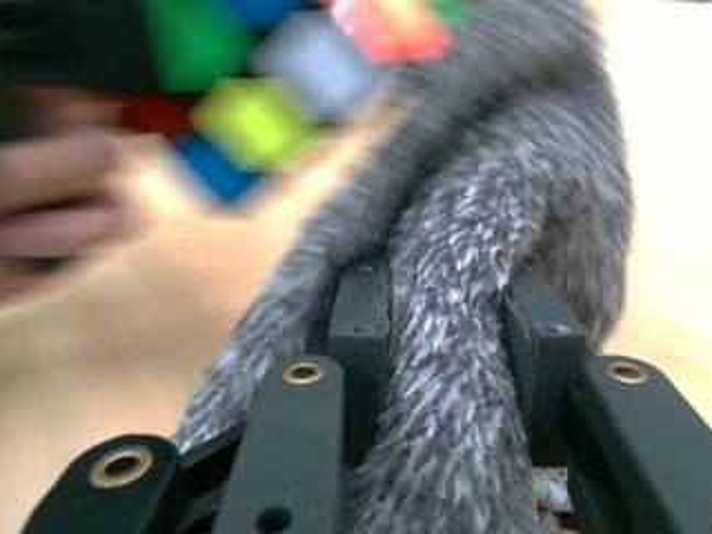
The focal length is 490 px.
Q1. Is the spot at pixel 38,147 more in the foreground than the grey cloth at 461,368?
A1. nope

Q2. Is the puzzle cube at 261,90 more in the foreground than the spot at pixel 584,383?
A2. nope

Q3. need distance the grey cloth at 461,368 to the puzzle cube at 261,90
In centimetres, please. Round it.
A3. about 7 centimetres

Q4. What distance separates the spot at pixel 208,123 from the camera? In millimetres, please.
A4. about 102 millimetres

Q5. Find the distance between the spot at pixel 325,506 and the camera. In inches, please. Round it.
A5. about 2 inches

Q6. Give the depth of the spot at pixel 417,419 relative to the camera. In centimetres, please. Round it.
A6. about 7 centimetres

